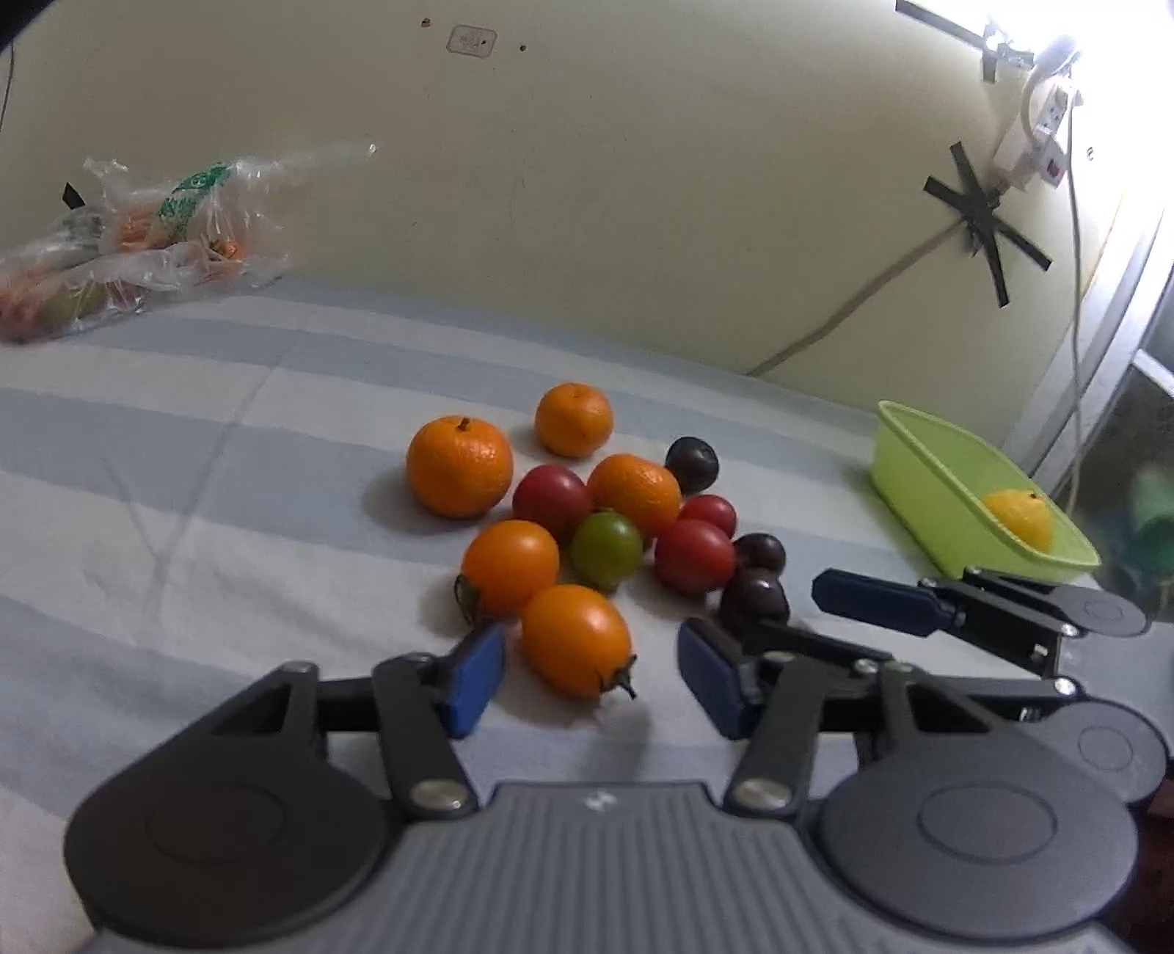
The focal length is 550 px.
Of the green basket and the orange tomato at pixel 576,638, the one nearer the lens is the orange tomato.
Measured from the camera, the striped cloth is 183mm away.
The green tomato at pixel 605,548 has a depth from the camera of 184mm.
